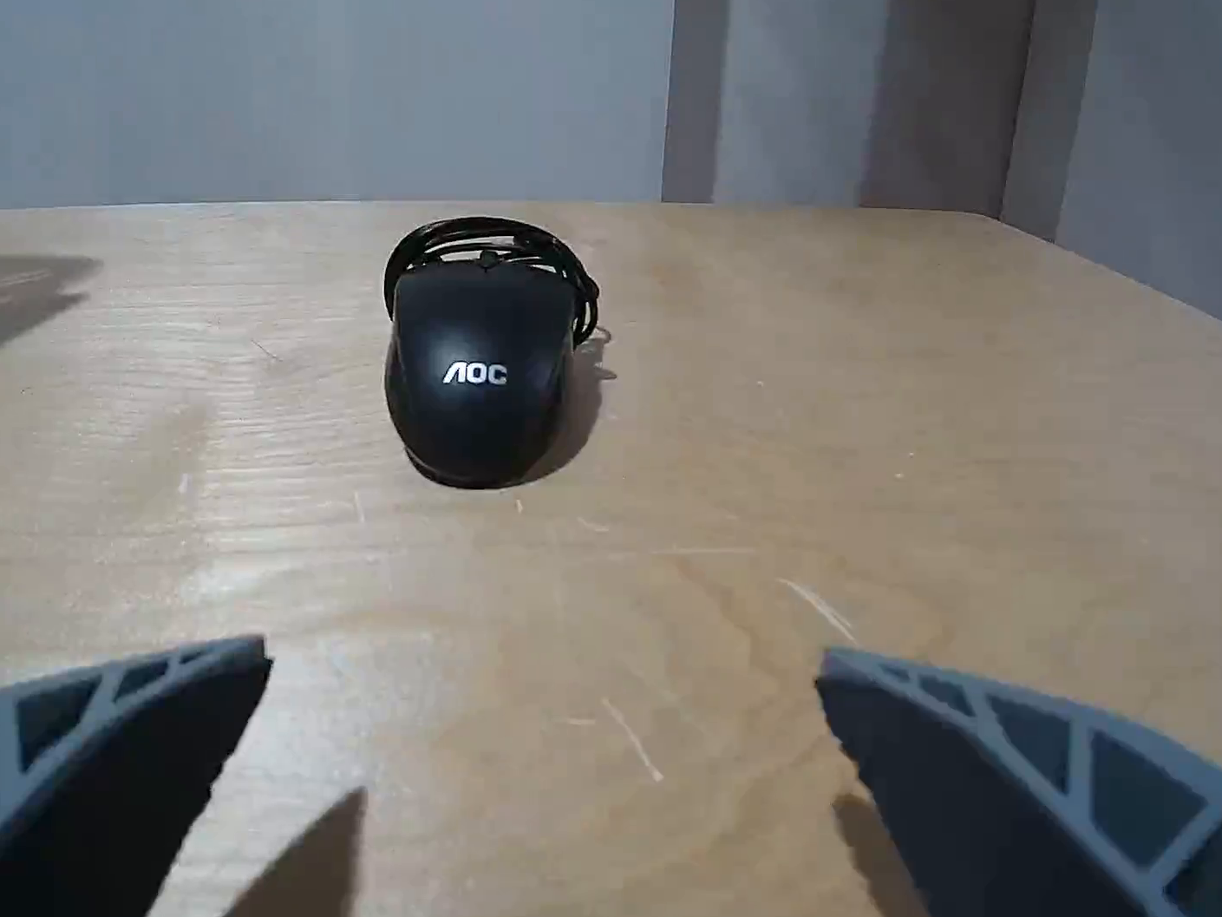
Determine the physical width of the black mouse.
5.3cm or so.
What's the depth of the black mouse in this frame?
That's 25.2cm.
